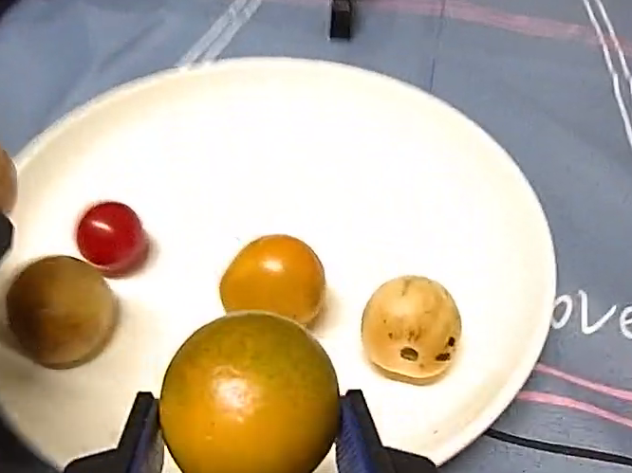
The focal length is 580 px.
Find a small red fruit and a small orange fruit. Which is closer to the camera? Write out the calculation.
Small red fruit: pixel (112, 235), depth ≈ 24.7 cm
Small orange fruit: pixel (273, 280), depth ≈ 21.3 cm
Compare the depths: 21.3 < 24.7
Answer: small orange fruit
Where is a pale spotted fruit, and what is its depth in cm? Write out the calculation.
Location: (411, 327)
Edge pixels: (361, 330), (461, 330)
Apparent span = 461 − 361 = 100 px
Actual span ≈ 3.7 cm
Distance = focal length × actual span ÷ apparent span = 580 × 3.7 ÷ 100 = 21.5 cm
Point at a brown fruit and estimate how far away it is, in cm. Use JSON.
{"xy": [60, 311], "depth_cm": 21.4}
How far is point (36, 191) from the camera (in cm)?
27.9
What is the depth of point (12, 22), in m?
0.481
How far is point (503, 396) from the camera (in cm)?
17.8
